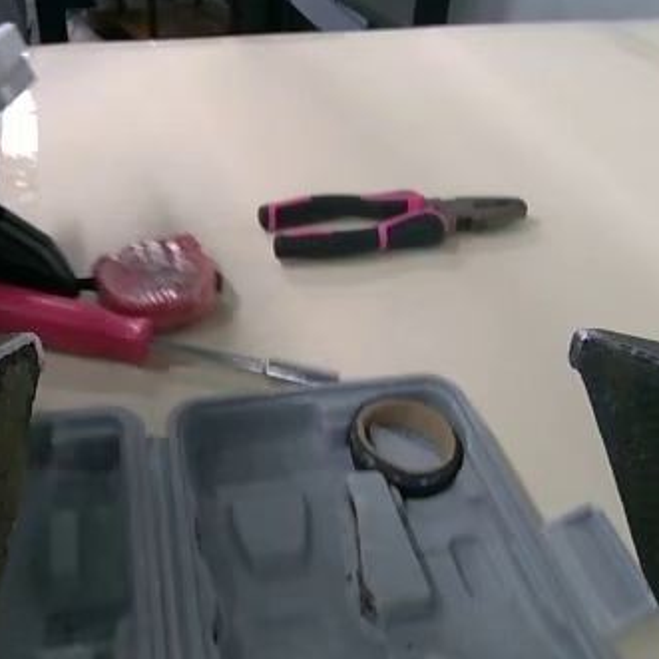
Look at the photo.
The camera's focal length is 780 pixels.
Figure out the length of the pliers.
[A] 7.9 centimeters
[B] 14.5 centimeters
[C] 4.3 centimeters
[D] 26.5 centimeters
B
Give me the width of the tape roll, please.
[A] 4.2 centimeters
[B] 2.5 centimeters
A
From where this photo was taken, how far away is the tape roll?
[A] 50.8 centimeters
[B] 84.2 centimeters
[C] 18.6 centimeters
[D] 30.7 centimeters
D
